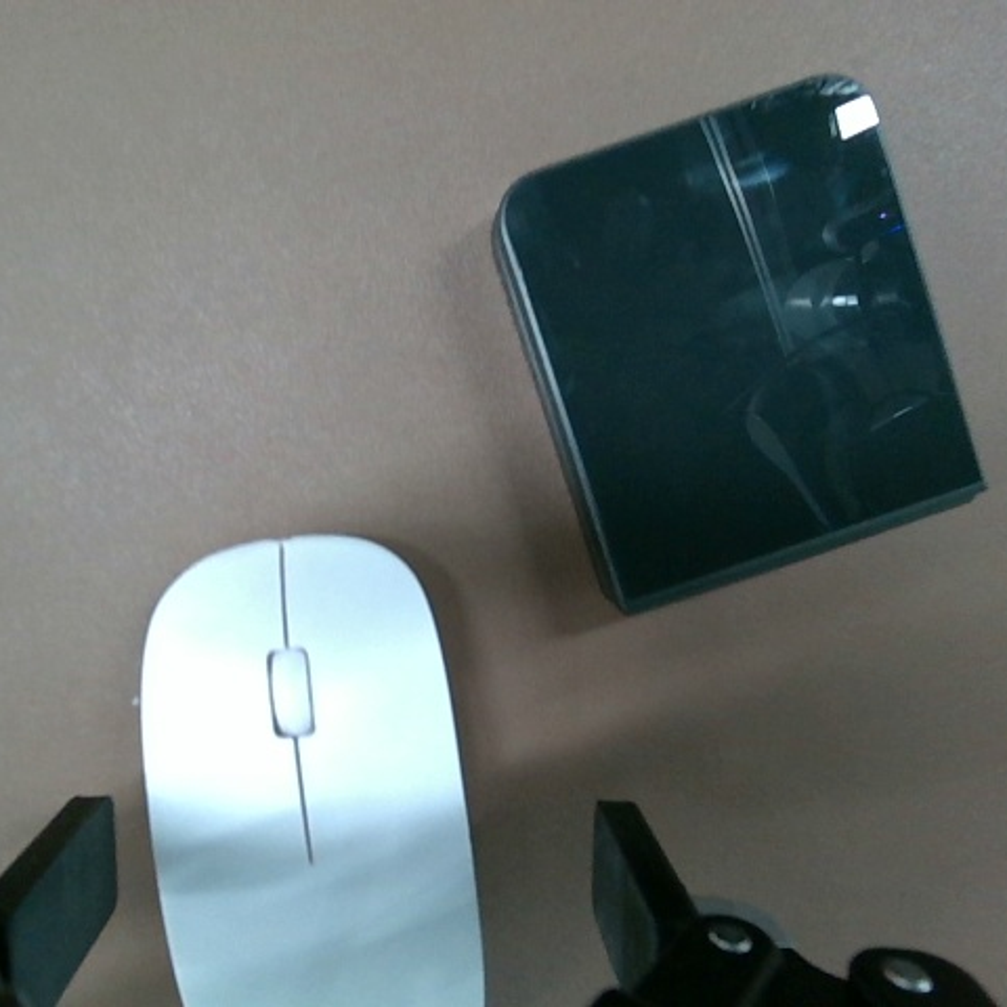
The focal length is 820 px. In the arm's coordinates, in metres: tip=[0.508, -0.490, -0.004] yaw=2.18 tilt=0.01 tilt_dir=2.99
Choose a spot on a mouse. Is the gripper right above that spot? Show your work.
Mouse: pixel (309, 827)
Where the gripper would land: (356, 819)
Error right in the picture ≈ -0.007 m
Error up in the picture ≈ 0.007 m
Picture right, in the arm's axes = (cos(yaw), sin(yaw)) = (cos(2.18), sin(2.18)) = (-0.572, 0.820)
Picture up, in the arm's axes = (-sin(yaw), cos(yaw)) = (-0.820, -0.572)
Move = error right * picture right + error up * picture up = -0.007 * (-0.572, 0.820) + 0.007 * (-0.820, -0.572) = (-0.002, -0.010) m
New position = tip + move = (0.508, -0.490) + (-0.002, -0.010) = (0.506, -0.500) m
Distance to move = sqrt((-0.002)^2 + (-0.010)^2) = 0.010 m
Lined up (within 0.02 m)? 0.010 < 0.02, so yes
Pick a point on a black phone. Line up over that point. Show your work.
Black phone: pixel (716, 284)
Where the gripper would land: (356, 819)
Error right in the picture ≈ 0.067 m
Error up in the picture ≈ 0.102 m
Picture right, in the arm's axes = (cos(yaw), sin(yaw)) = (cos(2.18), sin(2.18)) = (-0.572, 0.820)
Picture up, in the arm's axes = (-sin(yaw), cos(yaw)) = (-0.820, -0.572)
Move = error right * picture right + error up * picture up = 0.067 * (-0.572, 0.820) + 0.102 * (-0.820, -0.572) = (-0.122, -0.003) m
New position = tip + move = (0.508, -0.490) + (-0.122, -0.003) = (0.386, -0.493) m
Distance to move = sqrt((-0.122)^2 + (-0.003)^2) = 0.122 m
Lined up to begin with (within 0.02 m)? 0.122 >= 0.02, so no
